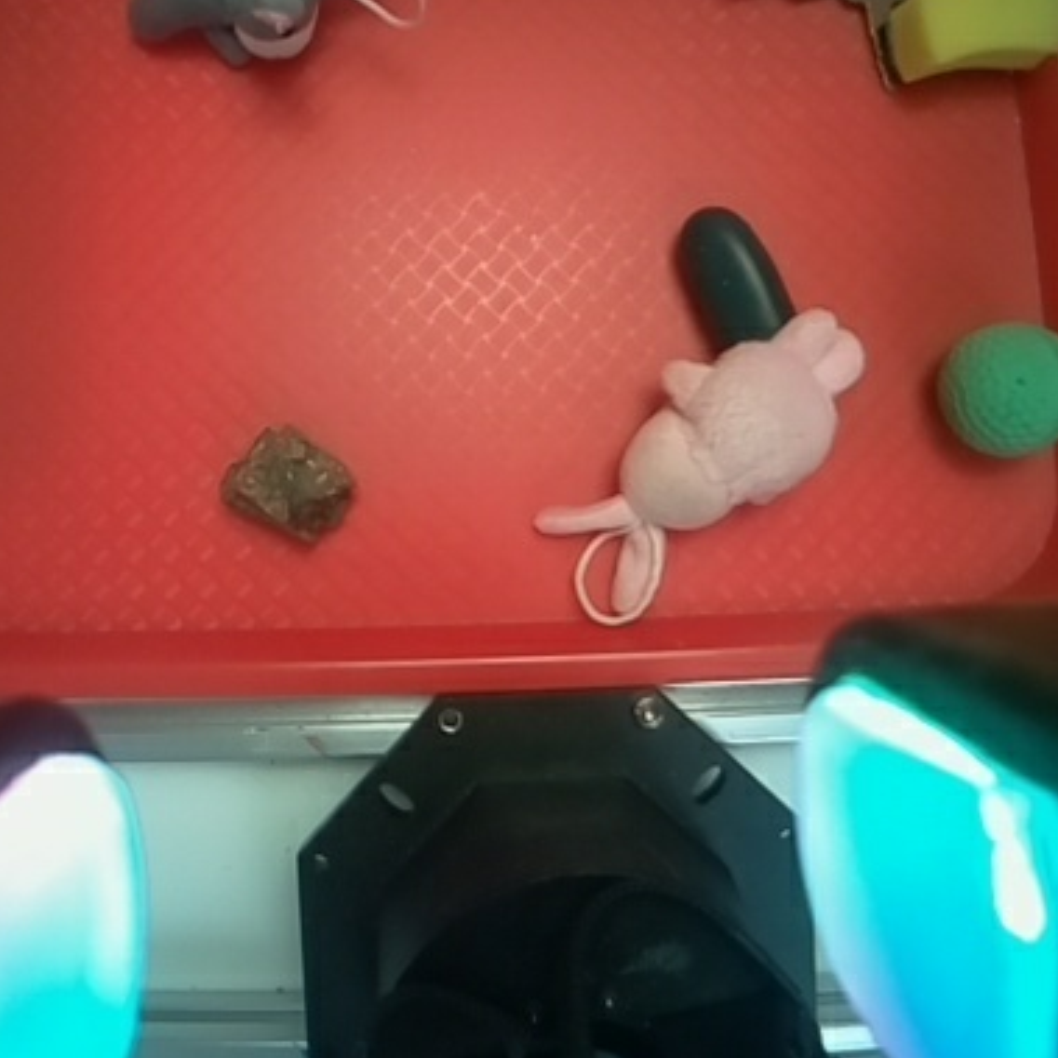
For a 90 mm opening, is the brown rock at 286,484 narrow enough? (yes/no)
Yes
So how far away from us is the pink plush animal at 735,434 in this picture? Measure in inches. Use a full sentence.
Seen from the camera, the pink plush animal at 735,434 lies at a depth of 10.7 in.
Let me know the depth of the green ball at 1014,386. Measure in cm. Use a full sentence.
The camera is separated from the green ball at 1014,386 by 27.7 cm.
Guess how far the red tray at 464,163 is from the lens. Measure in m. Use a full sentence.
From where the picture was taken, the red tray at 464,163 is about 0.301 m away.
